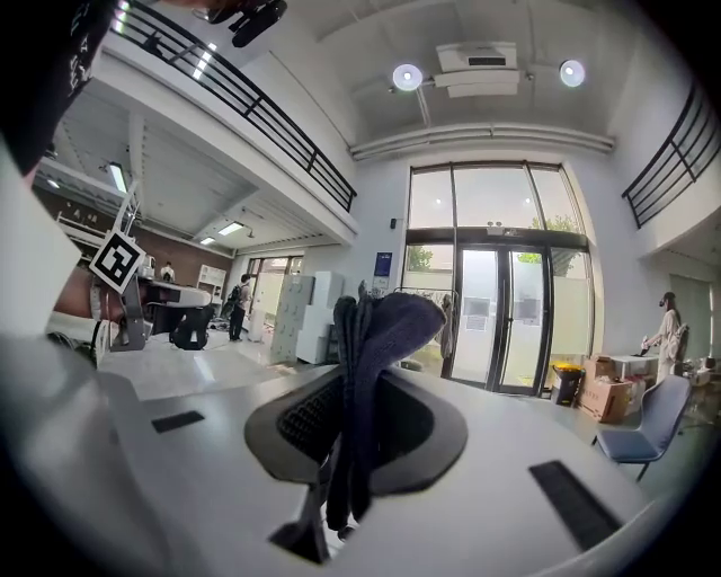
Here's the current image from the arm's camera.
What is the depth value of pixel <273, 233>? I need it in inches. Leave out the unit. 159.7
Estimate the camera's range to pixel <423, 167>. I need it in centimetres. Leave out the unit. 331.0
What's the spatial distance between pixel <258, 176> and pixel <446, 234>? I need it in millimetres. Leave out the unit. 2999
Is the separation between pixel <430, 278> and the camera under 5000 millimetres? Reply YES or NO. YES
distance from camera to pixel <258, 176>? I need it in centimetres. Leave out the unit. 164.6
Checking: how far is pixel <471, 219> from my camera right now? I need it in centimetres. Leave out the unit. 265.1
